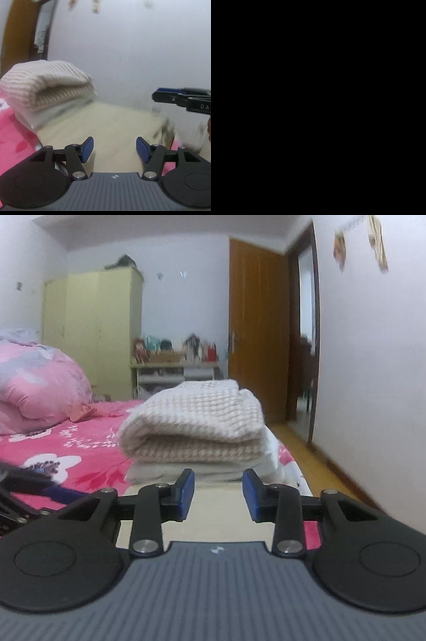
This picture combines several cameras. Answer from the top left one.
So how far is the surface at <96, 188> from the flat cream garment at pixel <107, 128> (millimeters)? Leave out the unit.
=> 171
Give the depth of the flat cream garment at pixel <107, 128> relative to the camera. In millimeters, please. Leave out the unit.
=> 220
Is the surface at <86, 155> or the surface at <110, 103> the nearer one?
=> surface at <86, 155>
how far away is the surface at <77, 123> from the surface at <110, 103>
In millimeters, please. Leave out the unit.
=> 1117
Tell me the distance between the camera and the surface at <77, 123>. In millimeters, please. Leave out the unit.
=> 243
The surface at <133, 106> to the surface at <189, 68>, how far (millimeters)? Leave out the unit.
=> 690
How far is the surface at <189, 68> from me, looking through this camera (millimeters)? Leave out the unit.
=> 854
